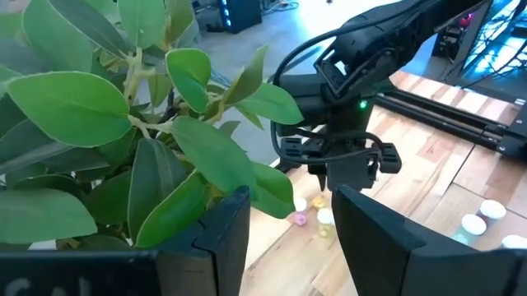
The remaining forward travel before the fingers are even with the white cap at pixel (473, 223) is 8.1 inches.
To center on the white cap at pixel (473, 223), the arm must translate right.
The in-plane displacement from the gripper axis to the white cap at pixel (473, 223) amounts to 10.6 inches to the right and 6.3 inches down.
